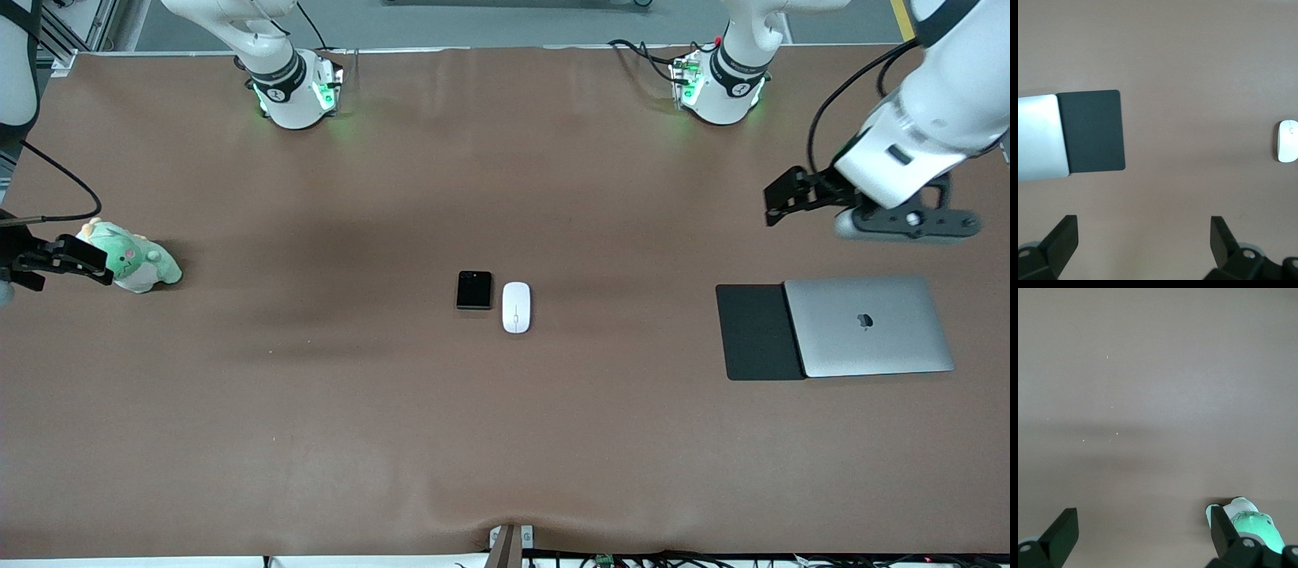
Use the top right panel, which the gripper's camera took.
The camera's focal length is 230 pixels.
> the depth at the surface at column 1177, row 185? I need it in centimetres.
roughly 61.0 centimetres
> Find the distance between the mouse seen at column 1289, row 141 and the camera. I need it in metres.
roughly 0.579 metres
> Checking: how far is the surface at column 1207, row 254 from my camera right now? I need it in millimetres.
roughly 645 millimetres
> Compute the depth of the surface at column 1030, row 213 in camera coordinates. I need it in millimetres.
roughly 606 millimetres
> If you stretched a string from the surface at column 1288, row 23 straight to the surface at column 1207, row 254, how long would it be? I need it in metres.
roughly 0.654 metres
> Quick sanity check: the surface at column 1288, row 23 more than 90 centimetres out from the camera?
no
